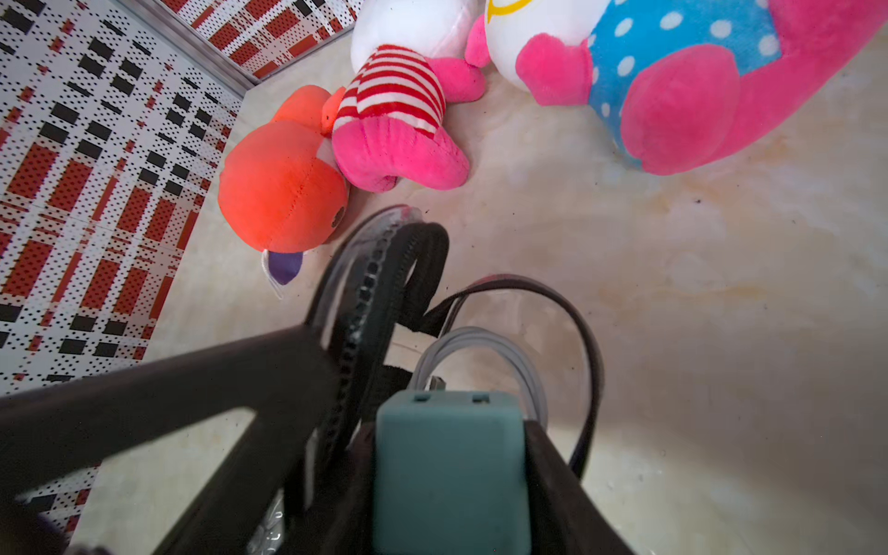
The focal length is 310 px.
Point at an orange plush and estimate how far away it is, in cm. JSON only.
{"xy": [283, 193], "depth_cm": 24.2}
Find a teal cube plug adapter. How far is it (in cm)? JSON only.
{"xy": [447, 461], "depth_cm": 7.4}
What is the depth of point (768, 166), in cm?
16.1
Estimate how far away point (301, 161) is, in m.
0.245
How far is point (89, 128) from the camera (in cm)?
45.9
